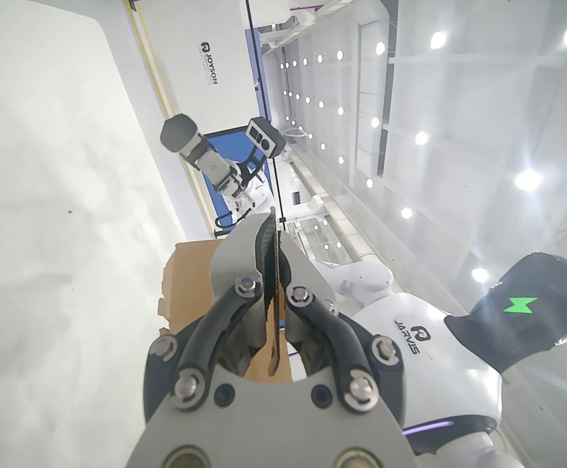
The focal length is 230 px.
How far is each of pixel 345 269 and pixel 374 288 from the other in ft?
0.318

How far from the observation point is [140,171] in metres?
0.515

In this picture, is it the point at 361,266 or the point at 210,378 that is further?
the point at 361,266

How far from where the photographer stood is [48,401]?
20.0cm

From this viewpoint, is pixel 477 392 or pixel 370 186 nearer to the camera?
pixel 477 392

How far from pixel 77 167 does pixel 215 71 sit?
9.177 ft

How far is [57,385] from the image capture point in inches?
8.52

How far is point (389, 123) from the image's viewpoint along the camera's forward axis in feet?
15.958

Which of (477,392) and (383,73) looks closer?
(477,392)

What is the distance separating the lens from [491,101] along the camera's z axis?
10.180ft

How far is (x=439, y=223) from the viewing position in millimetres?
4344

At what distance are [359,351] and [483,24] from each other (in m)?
4.856

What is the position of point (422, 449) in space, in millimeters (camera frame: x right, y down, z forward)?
(258, 399, 394)

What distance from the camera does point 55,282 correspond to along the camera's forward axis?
246 mm

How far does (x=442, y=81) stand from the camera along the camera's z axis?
11.940 feet

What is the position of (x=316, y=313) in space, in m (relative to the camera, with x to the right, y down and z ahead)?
(0.012, 0.028, 0.082)

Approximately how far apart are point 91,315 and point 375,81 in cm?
614.6

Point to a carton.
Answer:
(193, 275)
